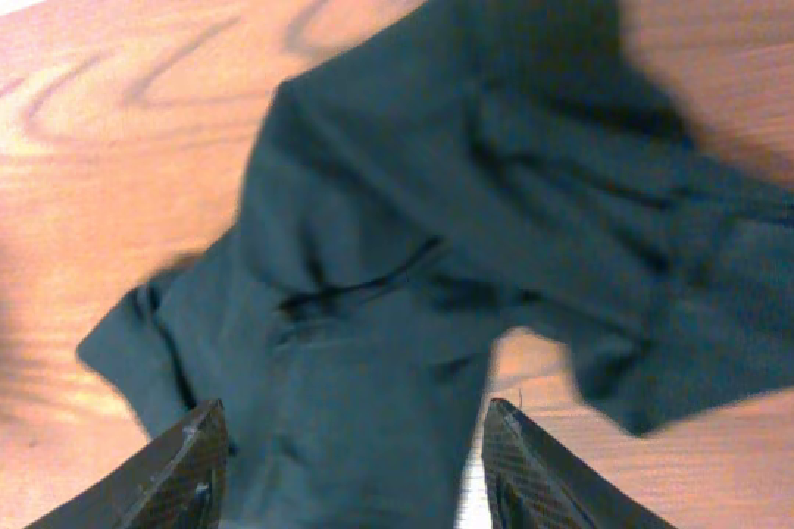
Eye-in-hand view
Operator: Side offset from my fingertips to the dark fabric at pixel column 484, row 196?
A. 7.4 centimeters right
B. 7.4 centimeters left
Robot: A
Operator: Along the approach direction, how far is the dark fabric at pixel column 484, row 196 past the fingertips?
A. 1.9 centimeters
B. 4.1 centimeters
C. 9.0 centimeters
D. 19.5 centimeters
Robot: D
